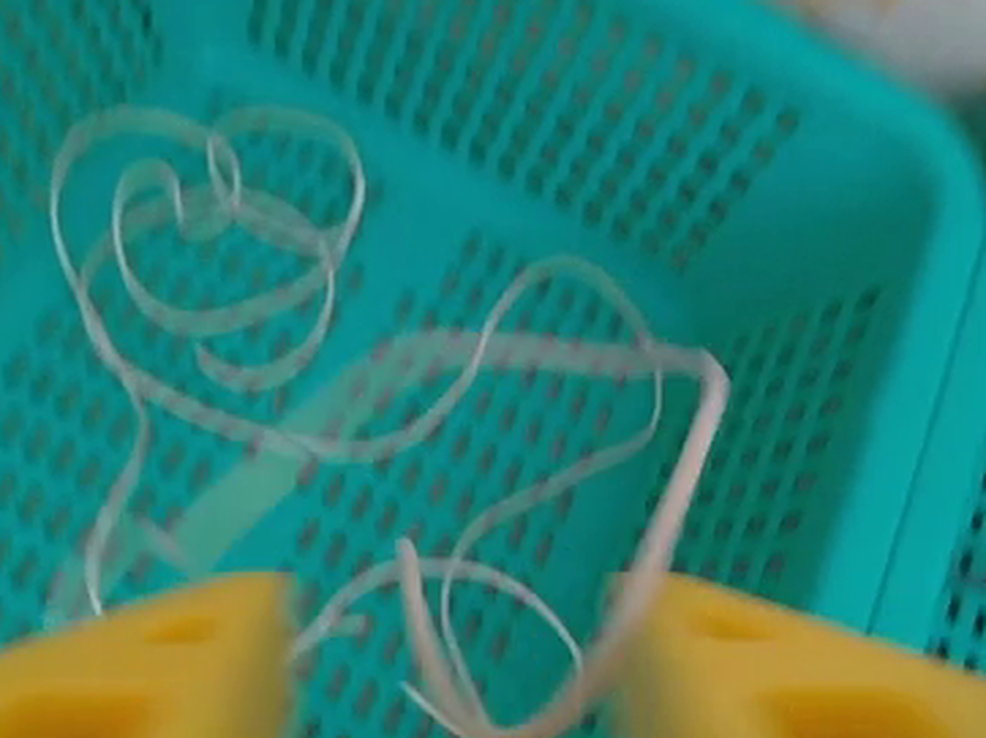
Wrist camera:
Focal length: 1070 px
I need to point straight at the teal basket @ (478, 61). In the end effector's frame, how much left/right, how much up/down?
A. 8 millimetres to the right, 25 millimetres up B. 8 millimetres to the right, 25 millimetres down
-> B. 8 millimetres to the right, 25 millimetres down
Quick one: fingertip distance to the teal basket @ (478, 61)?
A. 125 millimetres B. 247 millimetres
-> B. 247 millimetres
